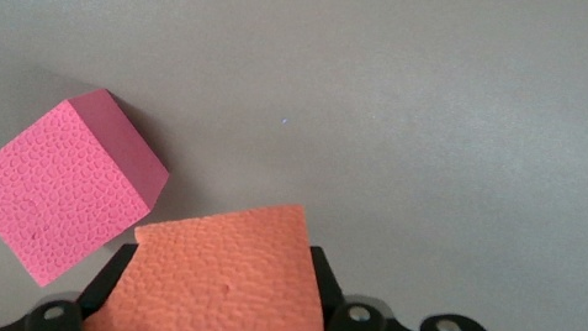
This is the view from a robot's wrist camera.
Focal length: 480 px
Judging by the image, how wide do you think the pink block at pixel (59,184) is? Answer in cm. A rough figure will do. Maybe 8 cm.
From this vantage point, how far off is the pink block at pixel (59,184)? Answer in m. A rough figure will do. About 0.20 m.
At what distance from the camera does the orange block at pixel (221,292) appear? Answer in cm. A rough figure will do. Approximately 11 cm.
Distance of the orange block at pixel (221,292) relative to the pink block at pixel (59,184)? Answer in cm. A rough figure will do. Just about 11 cm.
